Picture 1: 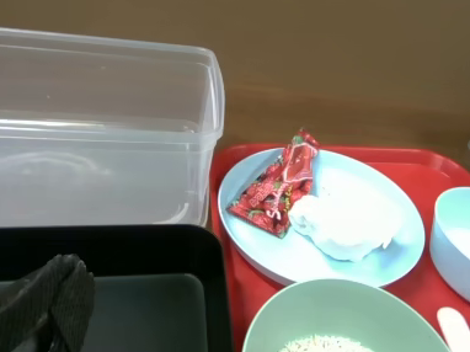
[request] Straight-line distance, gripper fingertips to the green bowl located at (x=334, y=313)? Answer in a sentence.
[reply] Distance is 7.2 inches.
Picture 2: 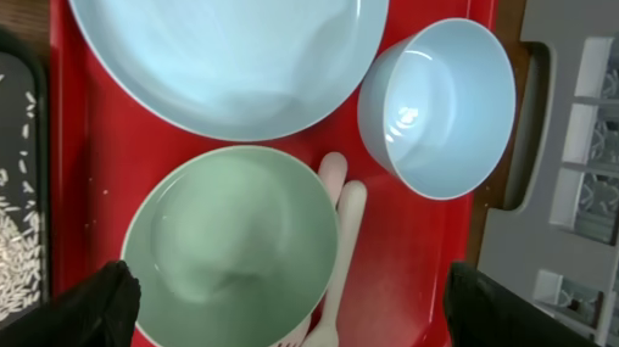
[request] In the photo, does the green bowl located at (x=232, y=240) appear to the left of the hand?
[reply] yes
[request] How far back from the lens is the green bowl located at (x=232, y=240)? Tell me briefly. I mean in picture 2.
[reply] 10.0 inches.
